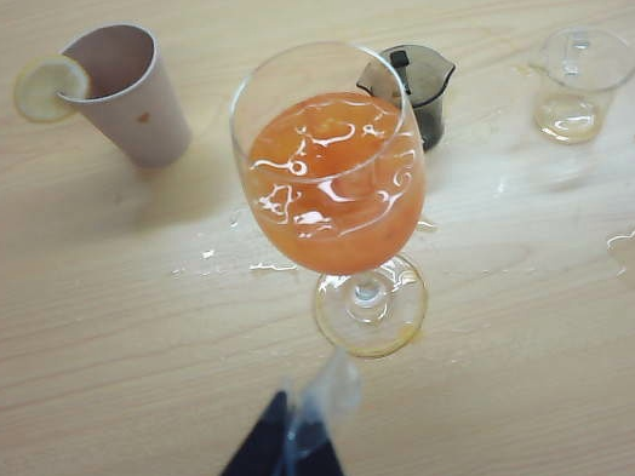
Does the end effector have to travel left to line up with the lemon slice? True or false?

true

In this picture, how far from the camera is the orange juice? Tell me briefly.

It's 19.7 cm away.

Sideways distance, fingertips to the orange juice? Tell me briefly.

From here, 0.4 cm right.

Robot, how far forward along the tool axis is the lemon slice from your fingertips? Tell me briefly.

About 28.9 cm, forward only.

